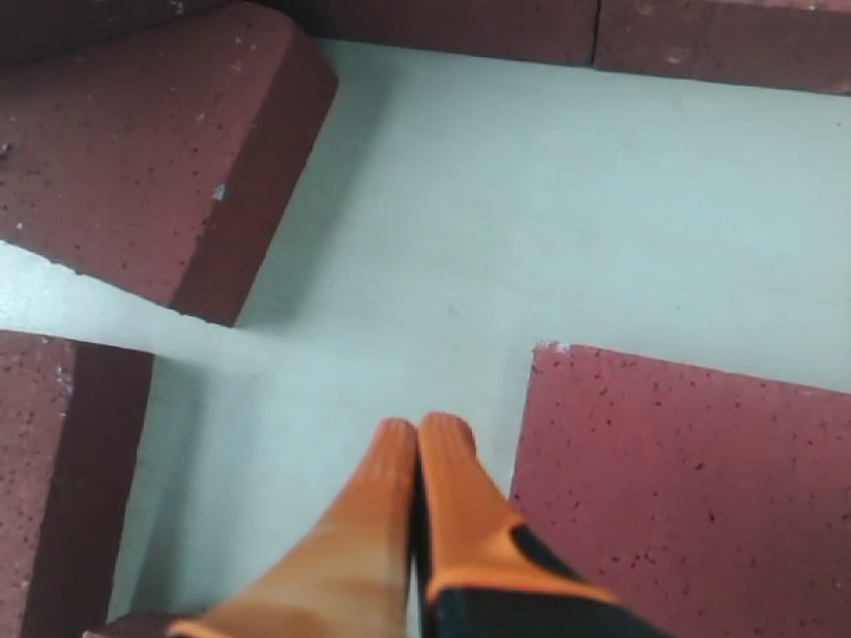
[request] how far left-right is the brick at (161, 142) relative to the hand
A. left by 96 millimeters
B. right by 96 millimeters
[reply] A
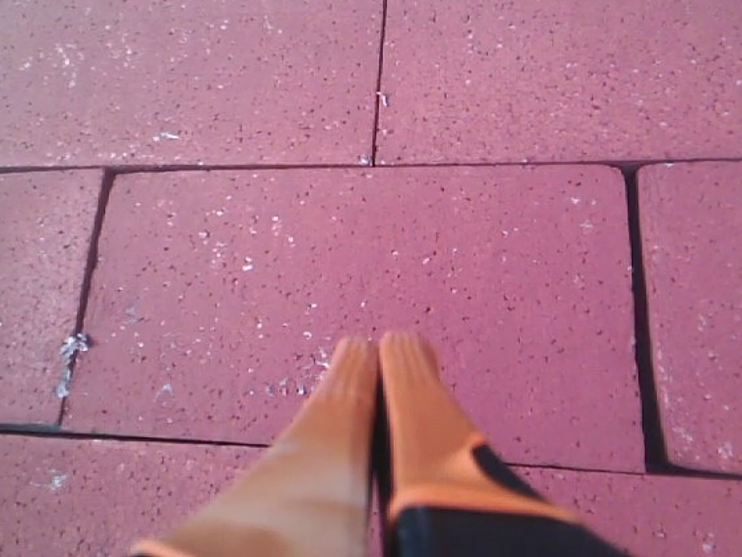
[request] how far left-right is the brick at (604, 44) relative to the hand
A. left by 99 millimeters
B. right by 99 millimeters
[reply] B
